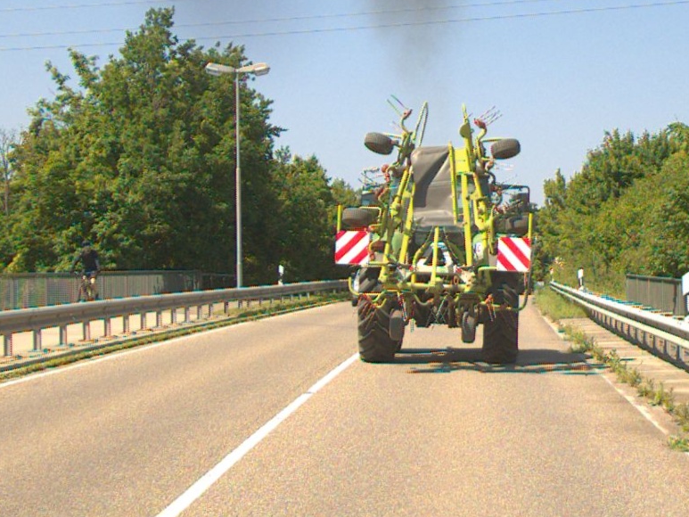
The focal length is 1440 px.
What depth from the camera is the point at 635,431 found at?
41.3 ft

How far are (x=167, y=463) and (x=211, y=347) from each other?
14.4 metres

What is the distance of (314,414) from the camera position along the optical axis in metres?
14.2

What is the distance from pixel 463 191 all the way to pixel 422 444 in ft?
23.9

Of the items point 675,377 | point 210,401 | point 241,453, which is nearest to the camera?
point 241,453

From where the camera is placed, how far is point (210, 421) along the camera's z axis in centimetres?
1378

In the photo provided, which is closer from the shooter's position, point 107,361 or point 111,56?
point 107,361

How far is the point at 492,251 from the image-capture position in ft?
63.2

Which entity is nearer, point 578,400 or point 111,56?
point 578,400

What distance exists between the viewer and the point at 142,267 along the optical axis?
167 feet

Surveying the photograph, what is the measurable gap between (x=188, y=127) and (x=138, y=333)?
2679 cm

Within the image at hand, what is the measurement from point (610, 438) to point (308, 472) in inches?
123

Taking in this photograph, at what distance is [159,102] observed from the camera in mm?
53472

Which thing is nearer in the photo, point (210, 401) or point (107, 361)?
point (210, 401)

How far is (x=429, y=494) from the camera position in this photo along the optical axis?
9.44 meters

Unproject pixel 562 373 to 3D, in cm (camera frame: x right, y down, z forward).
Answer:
(290, 146, 1897)

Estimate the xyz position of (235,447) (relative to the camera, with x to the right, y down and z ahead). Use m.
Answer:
(-0.88, 1.46, 11.90)

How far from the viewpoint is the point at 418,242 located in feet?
67.9

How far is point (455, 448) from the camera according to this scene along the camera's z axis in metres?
11.6

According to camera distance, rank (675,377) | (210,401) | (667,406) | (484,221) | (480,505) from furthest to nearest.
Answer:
1. (484,221)
2. (675,377)
3. (210,401)
4. (667,406)
5. (480,505)

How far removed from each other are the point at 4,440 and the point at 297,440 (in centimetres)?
244

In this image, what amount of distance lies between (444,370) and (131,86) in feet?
125

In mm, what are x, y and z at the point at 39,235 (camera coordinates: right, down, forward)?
(-9791, -712, 47650)
